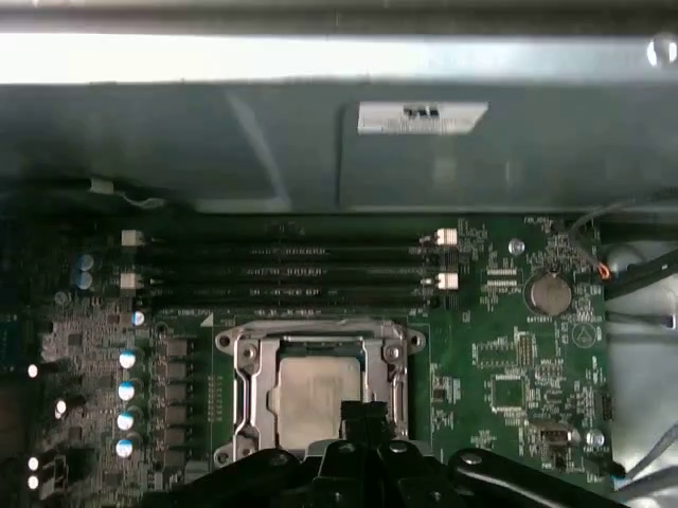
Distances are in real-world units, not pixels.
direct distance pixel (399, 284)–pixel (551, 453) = 11.1 cm
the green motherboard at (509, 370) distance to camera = 20.6 cm
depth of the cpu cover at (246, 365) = 20.1 cm
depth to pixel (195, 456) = 20.1 cm
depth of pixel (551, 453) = 20.3 cm
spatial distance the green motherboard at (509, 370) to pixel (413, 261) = 7.2 cm
